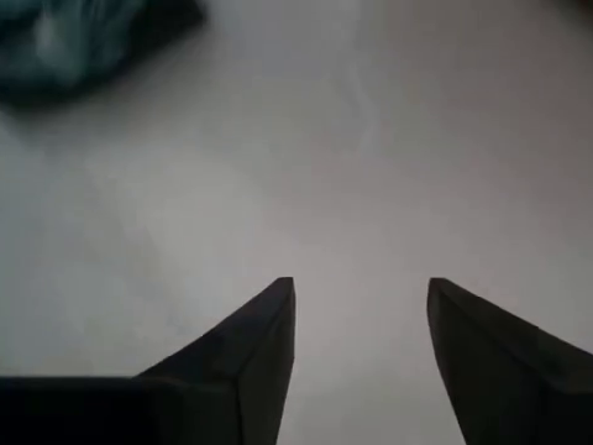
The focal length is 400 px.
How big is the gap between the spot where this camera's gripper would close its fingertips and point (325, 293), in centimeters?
19.9

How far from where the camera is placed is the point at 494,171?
12.60 inches

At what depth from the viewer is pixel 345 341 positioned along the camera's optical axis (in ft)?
0.943

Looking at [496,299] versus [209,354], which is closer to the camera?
[209,354]

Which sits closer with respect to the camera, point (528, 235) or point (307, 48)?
point (528, 235)

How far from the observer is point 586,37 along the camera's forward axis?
358 mm

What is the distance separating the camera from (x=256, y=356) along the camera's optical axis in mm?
67

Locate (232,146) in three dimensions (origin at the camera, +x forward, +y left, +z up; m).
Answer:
(0.371, 0.058, 0.070)

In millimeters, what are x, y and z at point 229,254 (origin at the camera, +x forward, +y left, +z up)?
(330, 54, -26)

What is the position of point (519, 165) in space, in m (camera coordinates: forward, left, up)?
(0.318, -0.185, 0.048)

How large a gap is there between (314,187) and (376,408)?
177 millimetres

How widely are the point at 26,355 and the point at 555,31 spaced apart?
543 millimetres

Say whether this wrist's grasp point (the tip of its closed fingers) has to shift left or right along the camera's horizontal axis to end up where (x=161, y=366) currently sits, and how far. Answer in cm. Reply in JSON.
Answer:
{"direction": "left", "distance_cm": 3.8}

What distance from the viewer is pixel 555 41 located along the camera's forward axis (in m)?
0.362

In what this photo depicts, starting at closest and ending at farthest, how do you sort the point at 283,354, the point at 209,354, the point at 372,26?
the point at 209,354 → the point at 283,354 → the point at 372,26

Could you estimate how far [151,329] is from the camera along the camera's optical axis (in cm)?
31.4

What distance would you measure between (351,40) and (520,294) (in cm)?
28.6

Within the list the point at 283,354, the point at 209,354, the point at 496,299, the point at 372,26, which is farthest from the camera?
the point at 372,26

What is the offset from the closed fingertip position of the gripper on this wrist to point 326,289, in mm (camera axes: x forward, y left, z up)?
(196, -6, -32)

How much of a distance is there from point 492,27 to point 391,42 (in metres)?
0.100

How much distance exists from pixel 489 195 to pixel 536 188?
0.125 feet

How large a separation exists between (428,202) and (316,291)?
0.378ft

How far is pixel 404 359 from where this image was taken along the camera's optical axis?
0.276 metres

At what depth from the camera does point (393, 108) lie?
0.360m

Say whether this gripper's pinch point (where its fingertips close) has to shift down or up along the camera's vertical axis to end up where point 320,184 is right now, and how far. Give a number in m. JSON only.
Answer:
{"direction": "up", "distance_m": 0.051}

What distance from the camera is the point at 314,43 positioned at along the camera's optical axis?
406 mm
